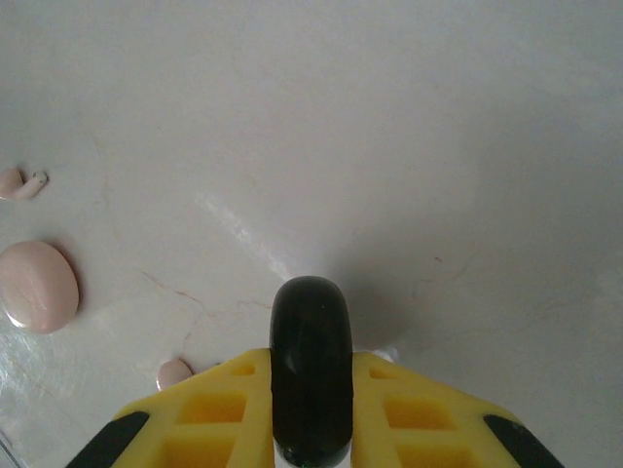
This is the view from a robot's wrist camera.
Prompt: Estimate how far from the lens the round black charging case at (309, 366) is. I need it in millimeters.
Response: 82 millimeters

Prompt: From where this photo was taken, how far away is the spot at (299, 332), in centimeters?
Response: 8.6 centimeters

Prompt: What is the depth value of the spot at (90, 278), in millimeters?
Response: 194 millimeters

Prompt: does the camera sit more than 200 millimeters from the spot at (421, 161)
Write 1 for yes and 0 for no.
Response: 0

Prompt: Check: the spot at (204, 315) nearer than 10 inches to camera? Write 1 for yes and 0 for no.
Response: 1

